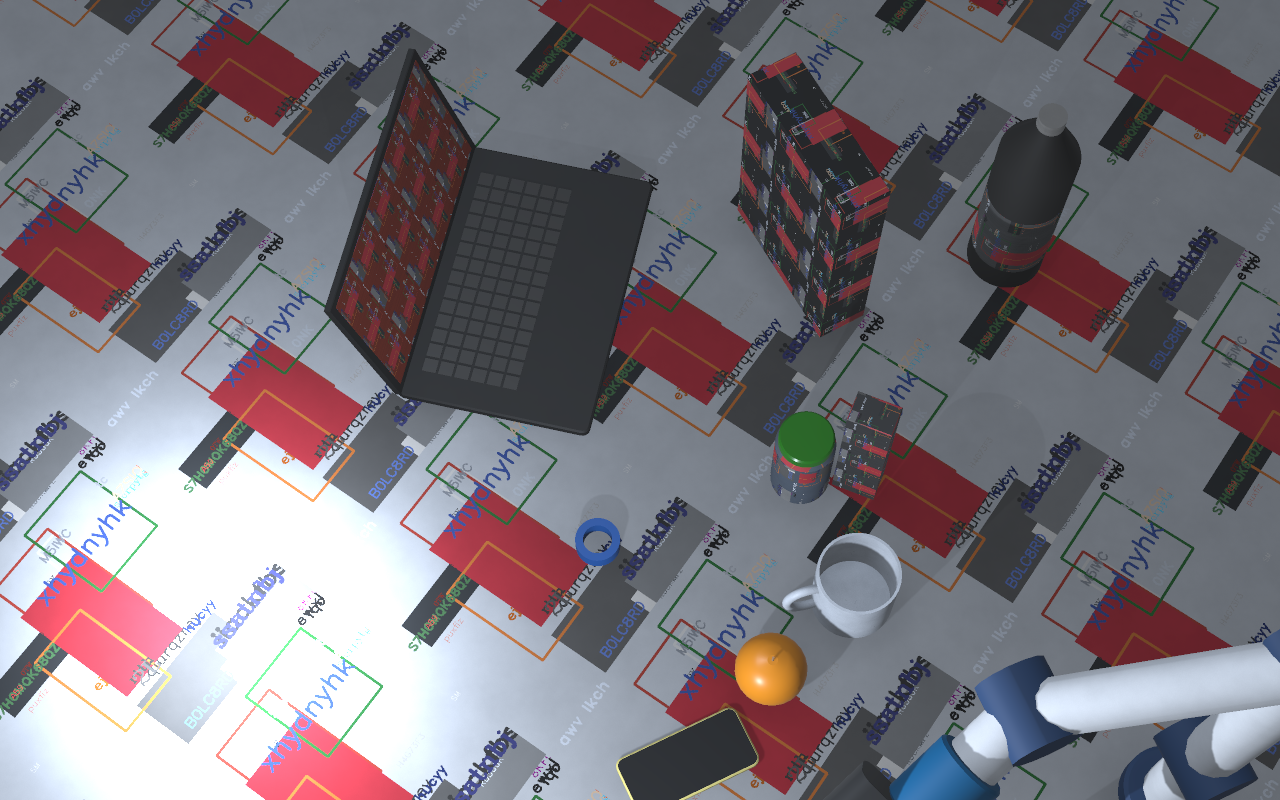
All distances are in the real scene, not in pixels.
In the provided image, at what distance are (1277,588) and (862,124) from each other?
723 mm

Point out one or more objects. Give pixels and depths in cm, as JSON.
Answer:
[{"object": "box", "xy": [866, 444], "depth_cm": 206.5}]

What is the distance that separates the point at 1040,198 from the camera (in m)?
2.10

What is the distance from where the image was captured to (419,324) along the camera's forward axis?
2.27m

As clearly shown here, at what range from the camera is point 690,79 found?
240.9cm

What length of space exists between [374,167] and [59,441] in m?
0.48

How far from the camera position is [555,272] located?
229.6 cm

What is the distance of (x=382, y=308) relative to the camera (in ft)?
7.13

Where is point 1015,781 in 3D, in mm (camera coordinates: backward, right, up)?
(-2075, 394, -400)

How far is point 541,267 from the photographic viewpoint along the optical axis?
90.45 inches

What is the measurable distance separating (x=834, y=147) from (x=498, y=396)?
0.49 metres

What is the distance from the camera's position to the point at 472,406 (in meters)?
2.23

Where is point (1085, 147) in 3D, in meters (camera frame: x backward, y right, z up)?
(-2.367, 0.533, 0.302)

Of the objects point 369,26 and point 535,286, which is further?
point 369,26

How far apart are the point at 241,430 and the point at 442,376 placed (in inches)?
9.23

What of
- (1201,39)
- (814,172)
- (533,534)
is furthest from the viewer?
(1201,39)

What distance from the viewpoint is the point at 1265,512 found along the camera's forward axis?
7.176ft

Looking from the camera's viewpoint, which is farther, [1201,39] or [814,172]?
[1201,39]
